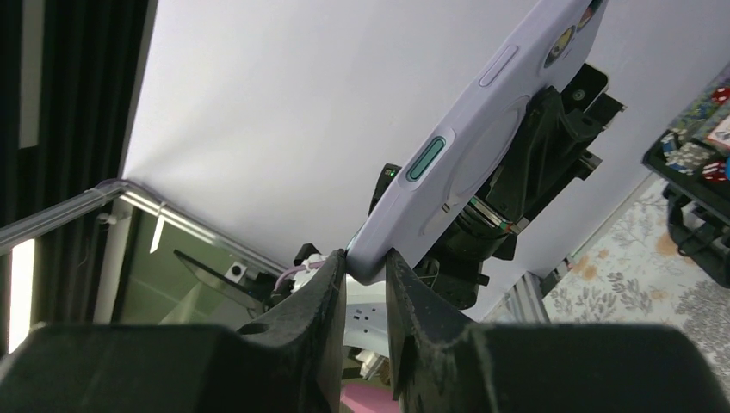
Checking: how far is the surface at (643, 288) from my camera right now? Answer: About 49.7 cm
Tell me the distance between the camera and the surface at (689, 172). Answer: About 45.0 cm
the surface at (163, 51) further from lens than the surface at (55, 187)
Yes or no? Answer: No
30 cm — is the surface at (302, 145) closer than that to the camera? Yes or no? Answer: No
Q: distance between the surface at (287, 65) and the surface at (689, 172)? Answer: About 65.0 cm
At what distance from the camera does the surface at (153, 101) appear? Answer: About 79.8 cm
